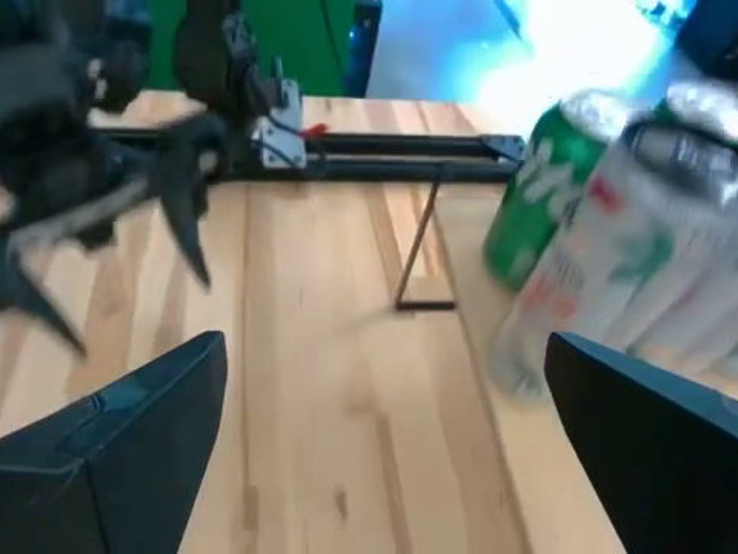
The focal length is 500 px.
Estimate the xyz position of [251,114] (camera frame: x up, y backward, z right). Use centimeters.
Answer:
(17.1, -52.4, -12.5)

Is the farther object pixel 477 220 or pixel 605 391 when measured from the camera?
pixel 477 220

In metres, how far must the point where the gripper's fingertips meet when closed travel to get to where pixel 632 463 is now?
0.047

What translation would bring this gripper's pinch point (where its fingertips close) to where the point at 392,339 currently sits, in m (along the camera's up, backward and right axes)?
(-0.040, -0.363, 0.015)

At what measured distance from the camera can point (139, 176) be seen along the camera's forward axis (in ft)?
0.924

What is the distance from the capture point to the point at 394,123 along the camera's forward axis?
681 millimetres

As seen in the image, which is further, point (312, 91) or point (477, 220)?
point (312, 91)

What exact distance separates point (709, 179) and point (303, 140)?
0.486m

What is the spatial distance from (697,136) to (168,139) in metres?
0.257

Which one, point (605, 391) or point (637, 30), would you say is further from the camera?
point (637, 30)

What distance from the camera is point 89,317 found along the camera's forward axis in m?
0.440

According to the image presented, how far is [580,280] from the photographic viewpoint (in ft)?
0.689

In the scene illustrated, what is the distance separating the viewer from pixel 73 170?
0.870 feet

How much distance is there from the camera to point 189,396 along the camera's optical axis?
0.084m

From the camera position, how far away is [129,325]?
44.1 centimetres

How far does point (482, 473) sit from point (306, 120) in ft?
1.565

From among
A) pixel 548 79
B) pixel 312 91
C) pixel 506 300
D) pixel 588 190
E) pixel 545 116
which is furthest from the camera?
pixel 548 79

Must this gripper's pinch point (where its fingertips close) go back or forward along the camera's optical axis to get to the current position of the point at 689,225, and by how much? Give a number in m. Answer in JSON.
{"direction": "forward", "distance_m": 0.062}

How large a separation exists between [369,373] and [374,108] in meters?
0.410

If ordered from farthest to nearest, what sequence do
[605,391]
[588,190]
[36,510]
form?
[588,190]
[605,391]
[36,510]

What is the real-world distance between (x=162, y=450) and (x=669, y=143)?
20.0cm

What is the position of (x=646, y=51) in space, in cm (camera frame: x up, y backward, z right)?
(135.3, -303.4, 166.5)

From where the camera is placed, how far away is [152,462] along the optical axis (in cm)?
7.2

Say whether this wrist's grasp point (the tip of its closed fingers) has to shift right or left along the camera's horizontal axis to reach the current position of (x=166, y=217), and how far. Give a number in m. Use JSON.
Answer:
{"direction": "left", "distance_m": 0.120}

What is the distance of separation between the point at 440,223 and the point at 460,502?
8.45 inches

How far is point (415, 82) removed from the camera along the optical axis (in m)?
2.422

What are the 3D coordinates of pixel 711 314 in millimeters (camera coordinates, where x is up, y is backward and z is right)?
(-18, -247, 167)
